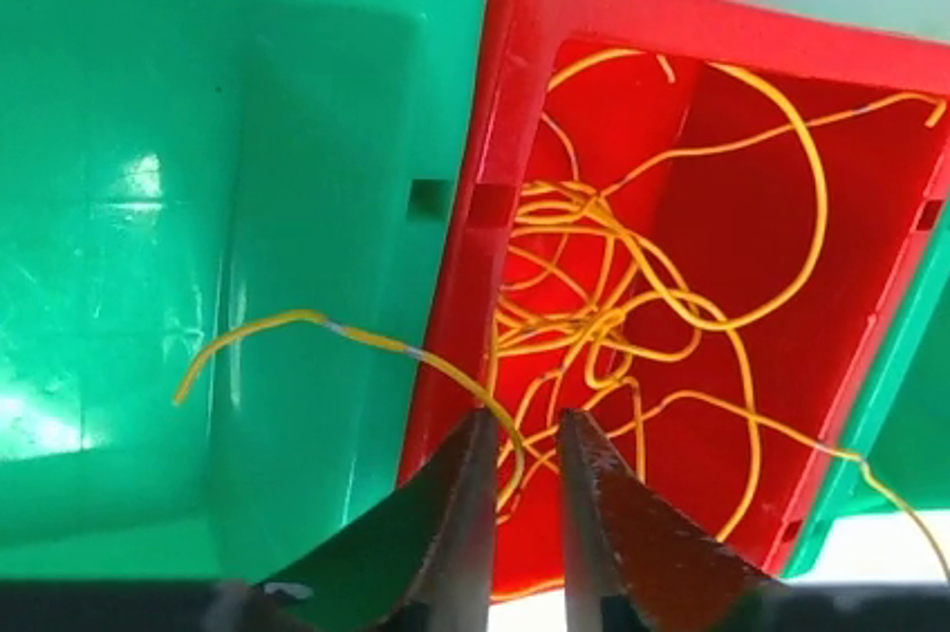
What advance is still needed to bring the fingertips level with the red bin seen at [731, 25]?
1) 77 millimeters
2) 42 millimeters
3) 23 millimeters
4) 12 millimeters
2) 42 millimeters
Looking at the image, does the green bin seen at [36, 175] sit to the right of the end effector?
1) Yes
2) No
2) No
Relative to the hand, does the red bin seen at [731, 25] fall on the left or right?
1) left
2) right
2) right
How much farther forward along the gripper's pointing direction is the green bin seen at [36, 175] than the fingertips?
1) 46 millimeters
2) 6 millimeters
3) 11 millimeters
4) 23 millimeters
1) 46 millimeters
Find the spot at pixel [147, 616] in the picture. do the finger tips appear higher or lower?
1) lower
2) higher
2) higher
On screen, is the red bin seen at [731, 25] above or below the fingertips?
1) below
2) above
2) above
